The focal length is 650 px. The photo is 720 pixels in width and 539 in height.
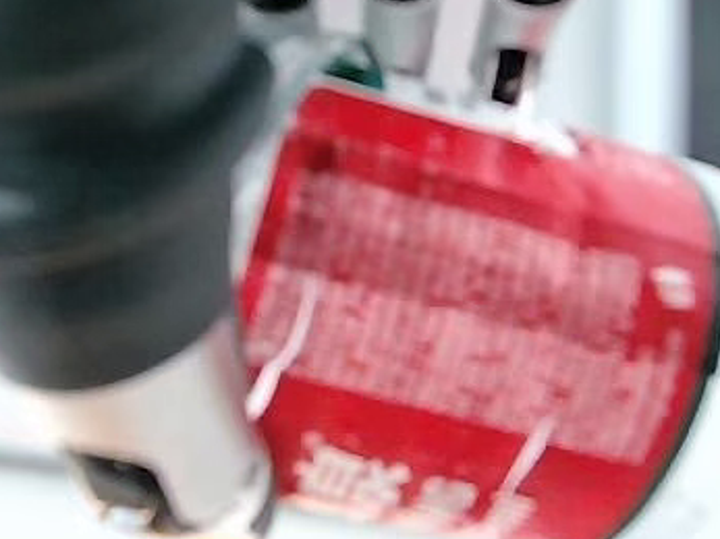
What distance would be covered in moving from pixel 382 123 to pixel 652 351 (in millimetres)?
56

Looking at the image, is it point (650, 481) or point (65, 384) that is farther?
point (650, 481)

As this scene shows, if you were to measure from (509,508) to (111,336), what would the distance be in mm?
75

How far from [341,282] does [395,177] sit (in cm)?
1.8

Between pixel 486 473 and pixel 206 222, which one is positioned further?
pixel 486 473

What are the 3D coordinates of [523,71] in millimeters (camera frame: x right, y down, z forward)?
(35, -42, 146)

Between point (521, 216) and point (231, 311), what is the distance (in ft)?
0.166

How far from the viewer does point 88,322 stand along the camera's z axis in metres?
0.059

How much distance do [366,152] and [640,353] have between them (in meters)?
0.053

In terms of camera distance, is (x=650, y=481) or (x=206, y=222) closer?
(x=206, y=222)

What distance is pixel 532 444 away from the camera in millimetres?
104

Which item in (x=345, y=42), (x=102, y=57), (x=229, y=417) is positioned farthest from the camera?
(x=345, y=42)

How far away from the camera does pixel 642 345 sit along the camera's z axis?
0.107m

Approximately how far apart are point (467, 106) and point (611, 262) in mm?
35

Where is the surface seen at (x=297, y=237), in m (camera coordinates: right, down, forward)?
(-0.009, -0.005, 0.097)

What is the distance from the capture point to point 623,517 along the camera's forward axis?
0.109 metres

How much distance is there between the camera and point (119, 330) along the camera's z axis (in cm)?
6.1

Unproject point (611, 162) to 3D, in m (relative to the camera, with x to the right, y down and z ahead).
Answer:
(0.041, -0.018, 0.114)

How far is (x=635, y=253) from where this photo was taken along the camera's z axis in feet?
0.350

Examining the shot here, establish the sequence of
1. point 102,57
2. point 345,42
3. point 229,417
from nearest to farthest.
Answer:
point 102,57, point 229,417, point 345,42

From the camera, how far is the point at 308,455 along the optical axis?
104 millimetres

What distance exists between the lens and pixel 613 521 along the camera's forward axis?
4.36 inches

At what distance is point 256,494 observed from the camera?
0.098 m
